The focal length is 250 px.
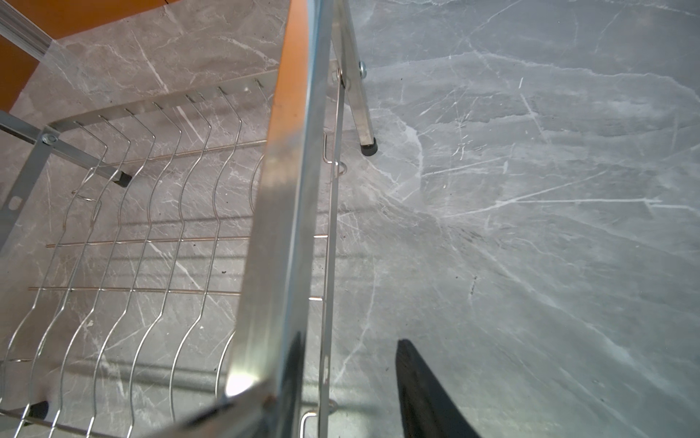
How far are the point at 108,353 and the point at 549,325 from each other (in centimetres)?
37.1

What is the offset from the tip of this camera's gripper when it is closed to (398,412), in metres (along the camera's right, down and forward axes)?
(0.037, 0.073, 0.069)

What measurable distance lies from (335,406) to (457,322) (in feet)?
0.335

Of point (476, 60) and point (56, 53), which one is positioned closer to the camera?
point (476, 60)

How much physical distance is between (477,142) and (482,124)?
0.017 meters

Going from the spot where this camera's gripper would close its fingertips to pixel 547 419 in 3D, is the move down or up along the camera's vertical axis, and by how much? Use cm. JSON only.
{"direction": "down", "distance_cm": 6.3}

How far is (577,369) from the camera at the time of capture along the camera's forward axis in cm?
15.0

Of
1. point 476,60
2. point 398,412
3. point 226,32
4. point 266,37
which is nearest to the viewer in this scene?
point 398,412

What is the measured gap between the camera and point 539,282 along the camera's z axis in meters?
0.169

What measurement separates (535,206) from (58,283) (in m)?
0.490

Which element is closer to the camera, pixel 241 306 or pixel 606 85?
pixel 241 306

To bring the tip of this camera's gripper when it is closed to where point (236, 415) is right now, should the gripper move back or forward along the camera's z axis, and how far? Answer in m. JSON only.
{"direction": "back", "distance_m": 0.043}

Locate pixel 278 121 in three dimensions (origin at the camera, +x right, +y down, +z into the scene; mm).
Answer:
(-22, -29, 83)

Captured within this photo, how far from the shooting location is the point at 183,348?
0.217 meters

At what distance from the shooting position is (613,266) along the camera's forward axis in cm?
16.2

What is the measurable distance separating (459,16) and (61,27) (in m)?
0.798

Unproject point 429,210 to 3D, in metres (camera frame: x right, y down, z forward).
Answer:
(0.073, -0.003, 0.205)

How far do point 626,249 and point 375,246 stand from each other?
168 mm

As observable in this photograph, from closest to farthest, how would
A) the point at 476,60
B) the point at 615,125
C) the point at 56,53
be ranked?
the point at 615,125 → the point at 476,60 → the point at 56,53

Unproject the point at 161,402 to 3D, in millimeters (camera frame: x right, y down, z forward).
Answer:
(-152, 147, 206)

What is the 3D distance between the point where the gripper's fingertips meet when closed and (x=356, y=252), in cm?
11.5

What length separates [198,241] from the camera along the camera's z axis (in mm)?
252

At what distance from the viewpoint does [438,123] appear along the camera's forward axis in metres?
0.230

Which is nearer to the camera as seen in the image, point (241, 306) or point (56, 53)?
point (241, 306)

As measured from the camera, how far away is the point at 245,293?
0.065 m

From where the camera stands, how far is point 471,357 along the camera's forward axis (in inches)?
6.48

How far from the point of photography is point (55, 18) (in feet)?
1.671
